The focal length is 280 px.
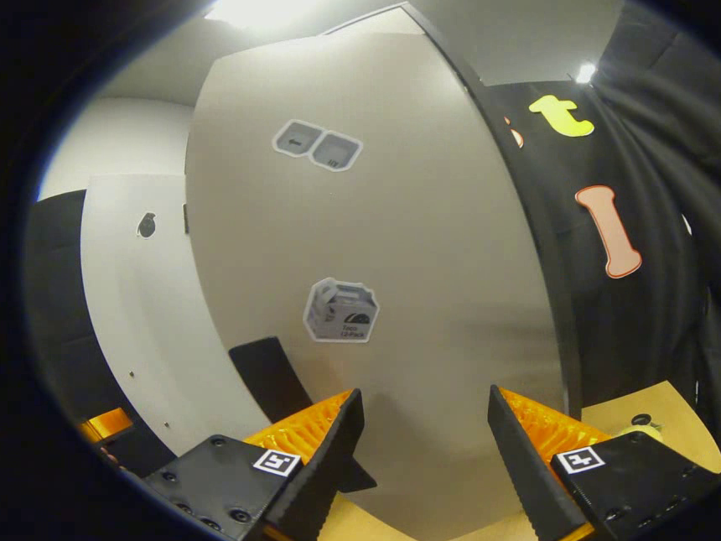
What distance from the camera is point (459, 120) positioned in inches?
7.63

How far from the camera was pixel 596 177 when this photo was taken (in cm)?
53.4

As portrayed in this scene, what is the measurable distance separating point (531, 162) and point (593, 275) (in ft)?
1.413

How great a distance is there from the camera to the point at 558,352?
194 mm

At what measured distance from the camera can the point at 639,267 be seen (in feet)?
1.499

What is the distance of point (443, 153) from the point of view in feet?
0.641

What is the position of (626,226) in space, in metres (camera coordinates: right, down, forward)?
(0.755, -0.162, 0.482)

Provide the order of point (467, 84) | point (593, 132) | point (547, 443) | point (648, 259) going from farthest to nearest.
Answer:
point (593, 132) → point (648, 259) → point (467, 84) → point (547, 443)

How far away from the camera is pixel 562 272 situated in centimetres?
18.7

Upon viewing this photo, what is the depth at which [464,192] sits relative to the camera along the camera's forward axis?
0.643 feet

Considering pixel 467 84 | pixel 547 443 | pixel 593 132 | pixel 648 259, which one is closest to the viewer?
pixel 547 443

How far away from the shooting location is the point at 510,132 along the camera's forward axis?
0.185 m

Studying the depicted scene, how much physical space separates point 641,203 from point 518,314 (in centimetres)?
81.3

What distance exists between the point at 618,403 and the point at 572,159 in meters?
0.883

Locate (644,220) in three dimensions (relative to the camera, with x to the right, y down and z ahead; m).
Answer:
(0.835, -0.196, 0.451)

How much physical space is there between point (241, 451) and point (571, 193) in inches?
34.48

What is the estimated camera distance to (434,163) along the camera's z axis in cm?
19.6

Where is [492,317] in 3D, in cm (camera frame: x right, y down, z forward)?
(10.7, 4.4, 19.8)

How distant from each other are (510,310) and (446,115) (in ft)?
0.677

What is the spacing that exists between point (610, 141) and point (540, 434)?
105.8 cm

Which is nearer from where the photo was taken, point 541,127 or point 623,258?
point 623,258

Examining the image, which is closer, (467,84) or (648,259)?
(467,84)
